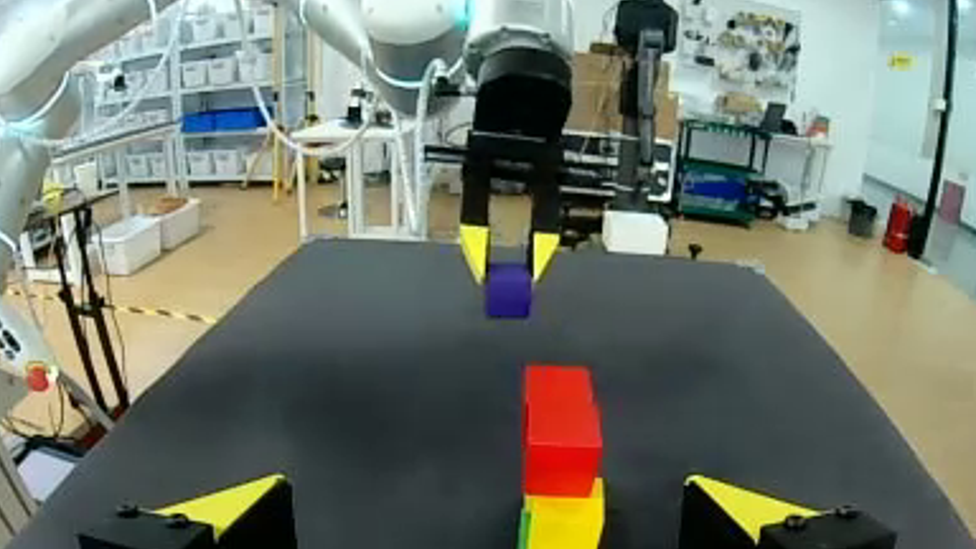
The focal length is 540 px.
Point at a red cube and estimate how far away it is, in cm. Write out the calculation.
Position in the image: (560, 410)
Endpoints: (524, 432), (601, 432)
Apparent size = 601 - 524 = 77 px
Actual size ≈ 3.2 cm
Distance = focal length × actual size / apparent size = 540 × 3.2 / 77 = 22.4 cm
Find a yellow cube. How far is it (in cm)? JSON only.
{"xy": [568, 524], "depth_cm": 20.8}
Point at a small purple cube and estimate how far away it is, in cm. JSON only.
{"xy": [509, 278], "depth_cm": 36.9}
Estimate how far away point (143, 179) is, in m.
4.255
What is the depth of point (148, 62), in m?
3.857
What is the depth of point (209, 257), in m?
2.749
